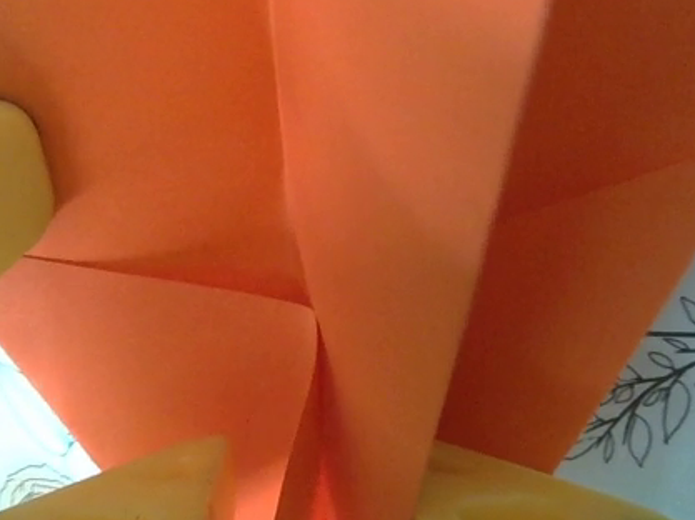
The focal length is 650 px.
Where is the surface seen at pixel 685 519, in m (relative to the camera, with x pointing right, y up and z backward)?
(0.046, -0.035, -0.094)

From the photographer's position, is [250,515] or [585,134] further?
[250,515]

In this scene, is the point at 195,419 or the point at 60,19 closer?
the point at 60,19

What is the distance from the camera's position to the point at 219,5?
0.08 meters

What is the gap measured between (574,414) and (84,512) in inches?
2.42

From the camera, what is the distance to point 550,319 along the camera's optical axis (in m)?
0.09

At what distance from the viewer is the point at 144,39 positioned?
7.3cm

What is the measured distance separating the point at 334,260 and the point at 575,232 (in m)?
0.03

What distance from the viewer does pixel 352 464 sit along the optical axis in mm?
83

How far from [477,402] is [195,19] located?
6.0 cm

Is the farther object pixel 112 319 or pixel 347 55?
pixel 112 319

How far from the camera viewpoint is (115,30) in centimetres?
7.1

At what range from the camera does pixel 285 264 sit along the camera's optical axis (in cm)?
8.9

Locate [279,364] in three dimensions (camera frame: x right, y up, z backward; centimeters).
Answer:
(-1.0, -1.4, -9.1)

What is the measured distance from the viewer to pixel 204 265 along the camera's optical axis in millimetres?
86

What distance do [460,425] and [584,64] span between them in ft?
0.16

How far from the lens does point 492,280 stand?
0.275 ft

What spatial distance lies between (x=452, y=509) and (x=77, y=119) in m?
0.06

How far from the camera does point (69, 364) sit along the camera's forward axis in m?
0.09

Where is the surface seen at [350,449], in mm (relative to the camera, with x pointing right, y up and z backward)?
(0, -23, -82)
